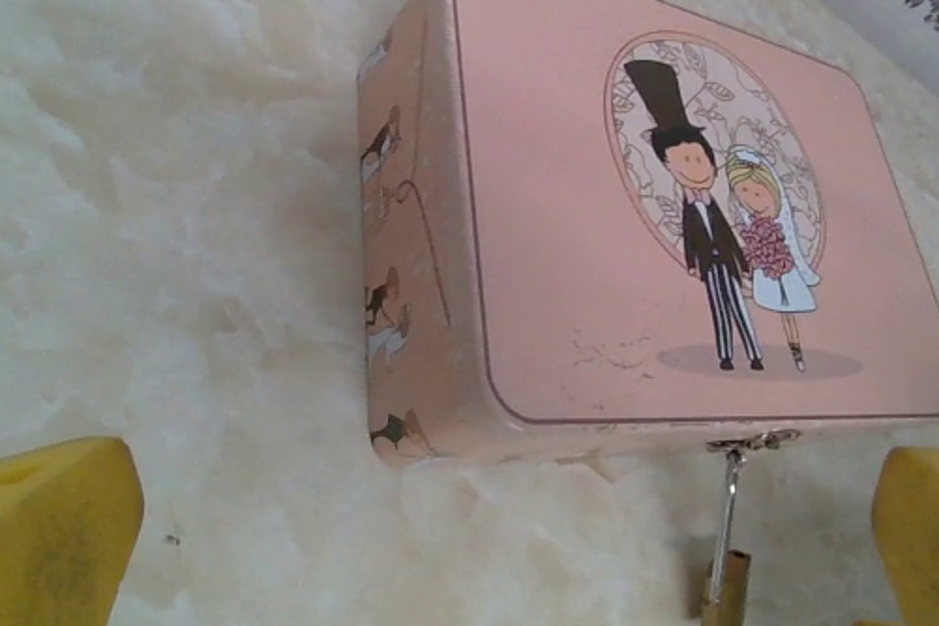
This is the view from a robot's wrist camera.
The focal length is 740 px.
What planar nudge makes the fingers point straight at the brass padlock?
Options: left 8.6cm, then down 19.6cm | left 8.6cm, then up 19.6cm | right 8.6cm, then down 19.6cm | right 8.6cm, then up 19.6cm
right 8.6cm, then down 19.6cm
For alignment with the pink tin box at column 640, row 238, what lateral step should the arm take?
Options: right 4.4cm | left 4.4cm
right 4.4cm
Depth to the brass padlock, please.
Options: 109.4cm | 28.7cm | 56.1cm | 213.6cm
28.7cm
I'd like the distance from the camera to the pink tin box.
Options: 24.7cm | 175.5cm | 47.4cm | 91.3cm
24.7cm
